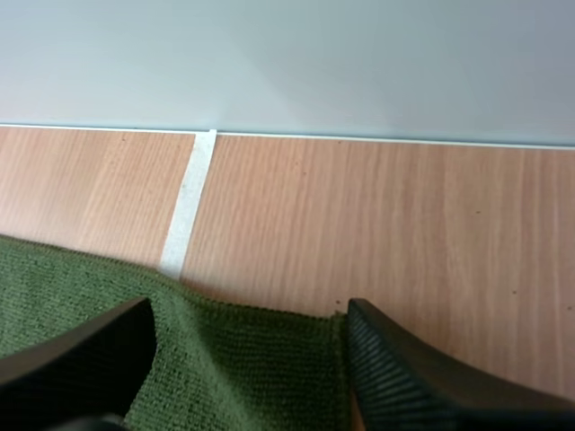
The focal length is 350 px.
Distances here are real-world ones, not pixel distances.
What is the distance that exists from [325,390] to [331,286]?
3.6 centimetres

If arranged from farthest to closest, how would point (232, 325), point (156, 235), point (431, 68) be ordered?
1. point (156, 235)
2. point (232, 325)
3. point (431, 68)

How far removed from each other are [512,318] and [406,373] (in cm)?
6.4

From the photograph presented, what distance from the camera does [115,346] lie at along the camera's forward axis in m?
0.093

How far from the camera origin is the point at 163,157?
0.169 meters

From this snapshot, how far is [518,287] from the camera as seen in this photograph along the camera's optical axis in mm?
112

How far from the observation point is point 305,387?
0.112 metres

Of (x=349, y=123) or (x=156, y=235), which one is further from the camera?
(x=156, y=235)

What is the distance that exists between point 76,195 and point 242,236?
0.100m

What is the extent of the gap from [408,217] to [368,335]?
5.3 centimetres

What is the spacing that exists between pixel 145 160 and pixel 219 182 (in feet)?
0.148

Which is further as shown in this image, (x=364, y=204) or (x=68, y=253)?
(x=68, y=253)

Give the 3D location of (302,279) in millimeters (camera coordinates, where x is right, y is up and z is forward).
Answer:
(4, -23, 134)

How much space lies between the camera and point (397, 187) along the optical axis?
0.133m

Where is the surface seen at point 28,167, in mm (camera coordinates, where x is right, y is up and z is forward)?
(-151, 30, 198)

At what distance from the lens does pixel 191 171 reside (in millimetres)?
162

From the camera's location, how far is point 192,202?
0.517 ft

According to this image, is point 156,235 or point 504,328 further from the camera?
point 156,235

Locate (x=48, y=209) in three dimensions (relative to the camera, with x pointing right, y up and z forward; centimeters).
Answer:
(-13.0, 0.5, 18.4)

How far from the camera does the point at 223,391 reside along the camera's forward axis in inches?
4.63

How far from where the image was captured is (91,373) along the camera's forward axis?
0.082 m

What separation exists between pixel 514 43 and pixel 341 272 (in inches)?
3.42

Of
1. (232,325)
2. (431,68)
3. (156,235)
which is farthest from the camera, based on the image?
(156,235)
